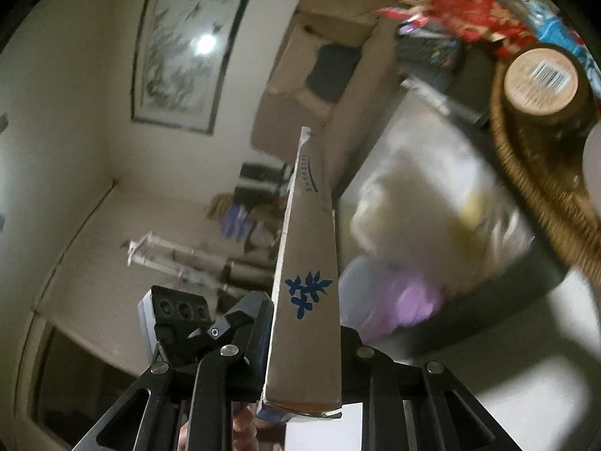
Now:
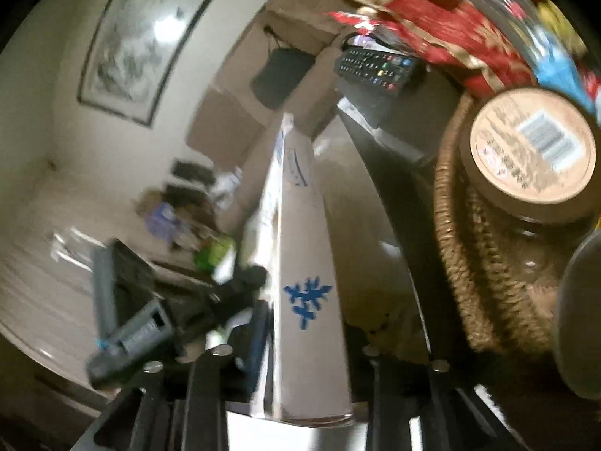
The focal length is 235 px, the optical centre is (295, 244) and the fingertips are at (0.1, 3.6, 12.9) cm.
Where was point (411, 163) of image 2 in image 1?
[473, 123]
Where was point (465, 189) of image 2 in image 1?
[512, 127]
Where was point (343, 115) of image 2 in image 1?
[411, 90]
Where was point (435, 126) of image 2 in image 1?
[484, 90]
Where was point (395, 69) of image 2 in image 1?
[446, 50]
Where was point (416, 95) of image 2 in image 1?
[465, 67]
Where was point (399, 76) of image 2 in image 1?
[450, 55]
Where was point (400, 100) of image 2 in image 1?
[454, 73]
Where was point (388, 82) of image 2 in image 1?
[443, 60]
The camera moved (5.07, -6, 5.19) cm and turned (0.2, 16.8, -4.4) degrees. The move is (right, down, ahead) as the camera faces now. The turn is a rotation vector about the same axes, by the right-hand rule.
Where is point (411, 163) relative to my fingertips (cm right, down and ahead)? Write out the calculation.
In image 1: (473, 123)
Lens distortion: too large to triangulate
Estimated depth ≈ 22.4 cm
Right of the camera ≈ 12.8 cm
Down from the camera ≈ -8.9 cm
From the fingertips = (right, down, depth) − fingertips = (12.8, -8.9, 22.4) − (0.1, 3.6, 12.9) = (12.7, -12.5, 9.5) cm
Between the fingers? no
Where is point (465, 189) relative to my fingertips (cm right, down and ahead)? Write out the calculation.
In image 1: (512, 127)
Lens distortion: too large to triangulate
Estimated depth ≈ 15.7 cm
Right of the camera ≈ 14.4 cm
Down from the camera ≈ -4.7 cm
From the fingertips = (right, down, depth) − fingertips = (14.4, -4.7, 15.7) − (0.1, 3.6, 12.9) = (14.3, -8.3, 2.8) cm
Between the fingers? no
